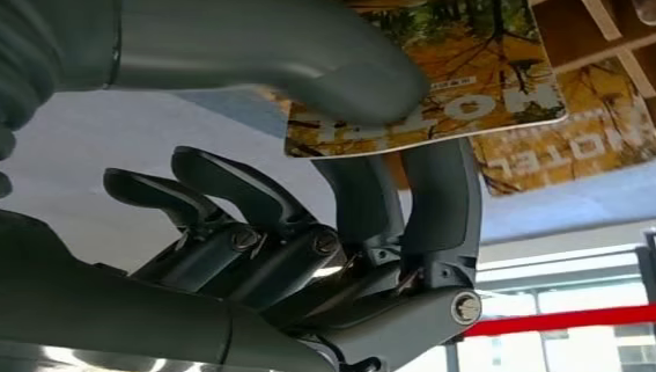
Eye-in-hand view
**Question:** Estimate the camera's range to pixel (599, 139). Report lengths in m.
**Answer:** 0.151 m

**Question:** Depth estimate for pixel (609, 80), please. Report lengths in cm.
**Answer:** 14.7 cm

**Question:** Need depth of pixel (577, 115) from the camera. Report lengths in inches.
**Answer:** 6.0 in

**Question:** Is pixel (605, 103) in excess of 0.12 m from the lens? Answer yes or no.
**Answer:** yes

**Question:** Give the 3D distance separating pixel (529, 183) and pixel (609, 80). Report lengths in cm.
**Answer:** 4.1 cm

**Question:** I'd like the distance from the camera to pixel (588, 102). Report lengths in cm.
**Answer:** 15.1 cm

